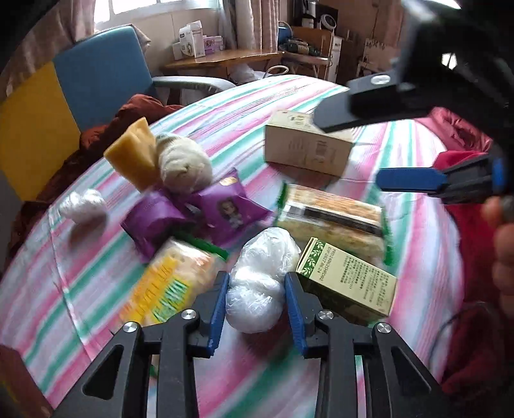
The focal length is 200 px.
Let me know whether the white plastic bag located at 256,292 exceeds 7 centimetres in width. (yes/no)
no

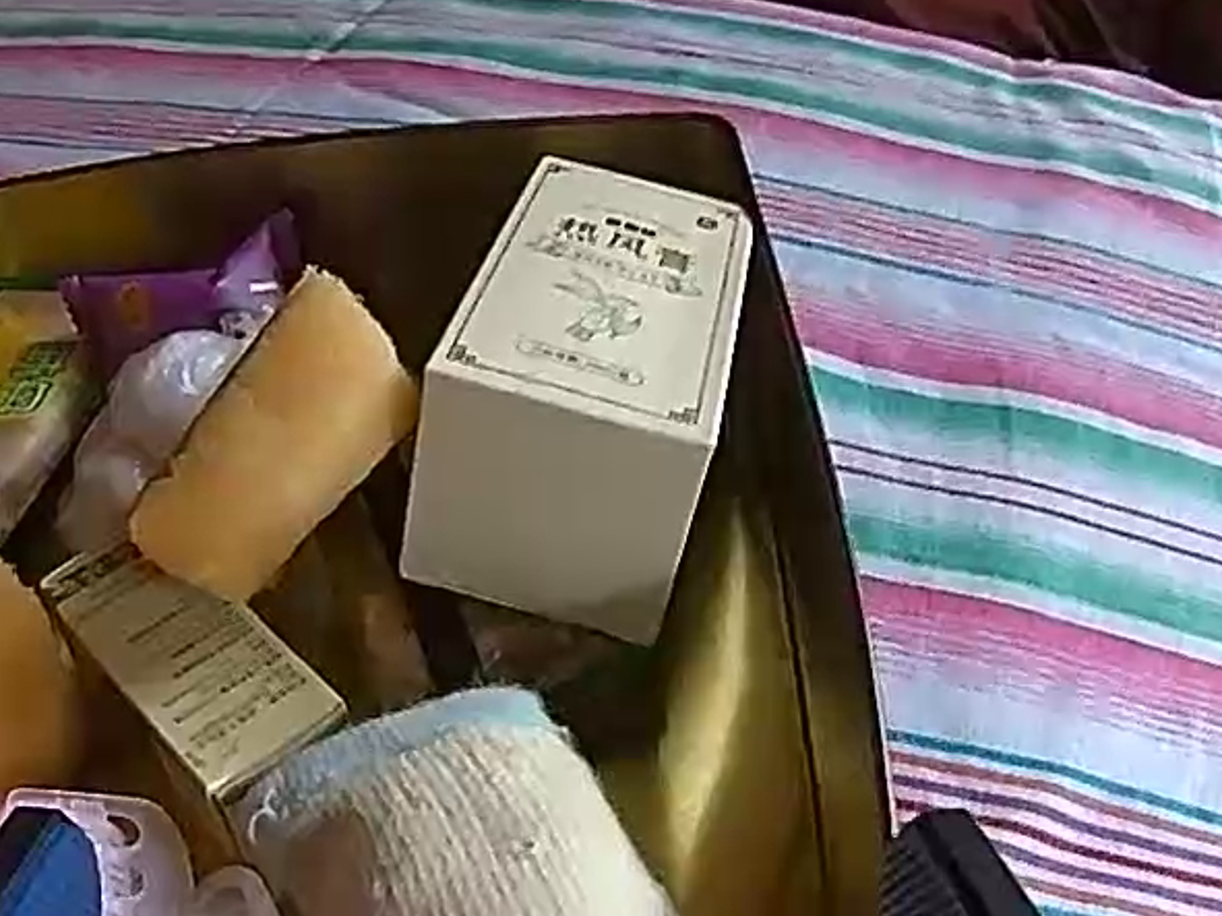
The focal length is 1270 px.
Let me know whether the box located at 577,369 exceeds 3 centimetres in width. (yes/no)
yes

